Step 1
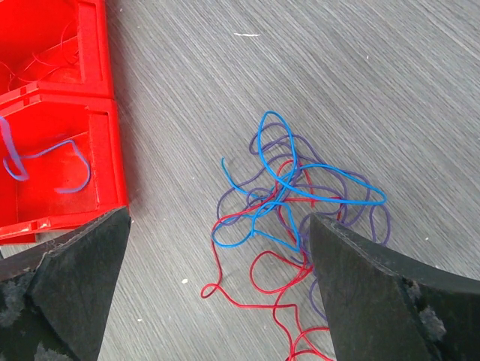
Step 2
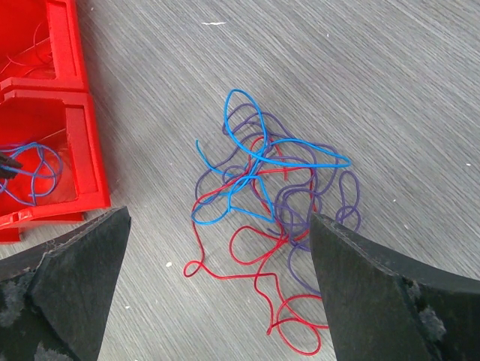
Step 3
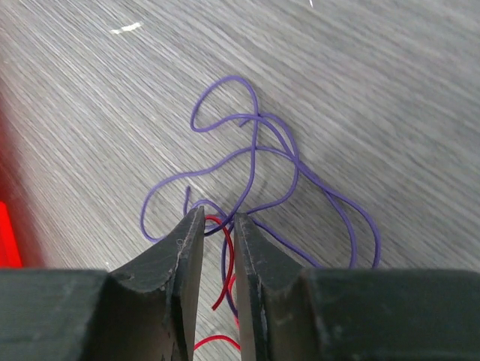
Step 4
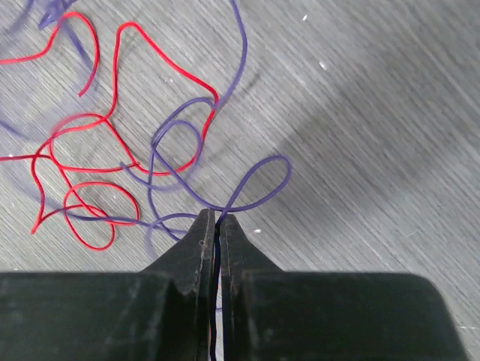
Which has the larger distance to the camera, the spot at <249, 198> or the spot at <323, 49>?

The spot at <249, 198>.

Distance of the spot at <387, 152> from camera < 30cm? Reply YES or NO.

YES.

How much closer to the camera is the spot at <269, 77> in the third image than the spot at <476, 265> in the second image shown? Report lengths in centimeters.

8.3cm.

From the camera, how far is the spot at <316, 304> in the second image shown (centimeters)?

26.7cm.

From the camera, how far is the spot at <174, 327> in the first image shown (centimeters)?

29.7cm.

